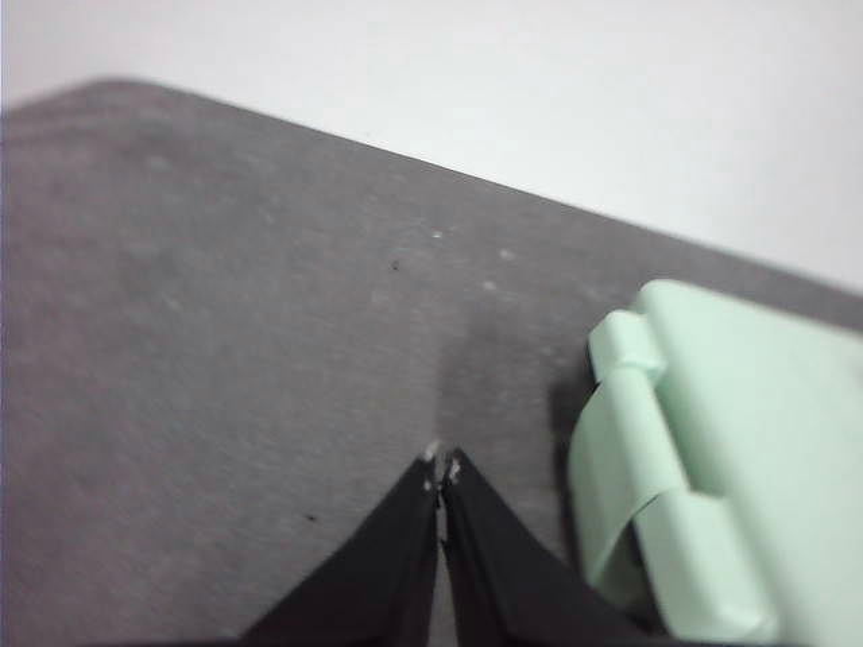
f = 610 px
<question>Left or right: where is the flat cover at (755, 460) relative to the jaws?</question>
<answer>right</answer>
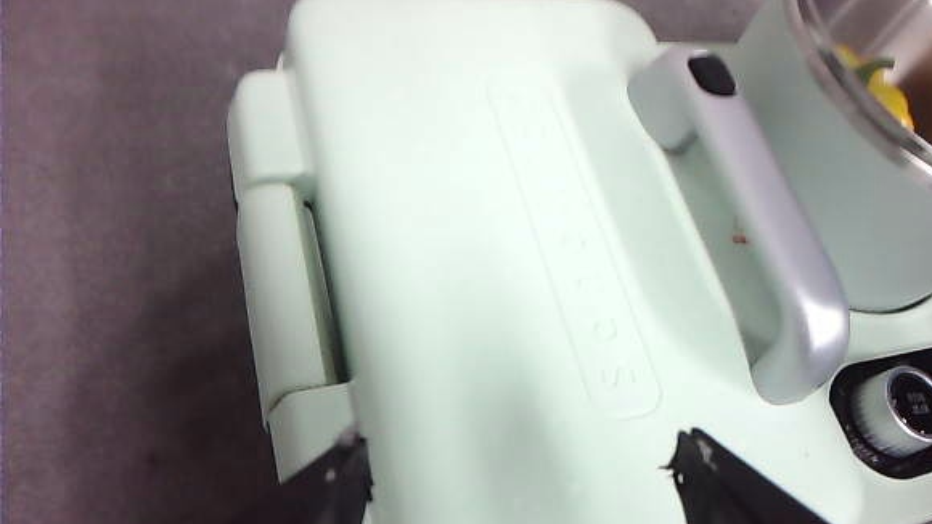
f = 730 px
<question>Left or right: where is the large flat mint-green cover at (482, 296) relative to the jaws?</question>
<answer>left</answer>
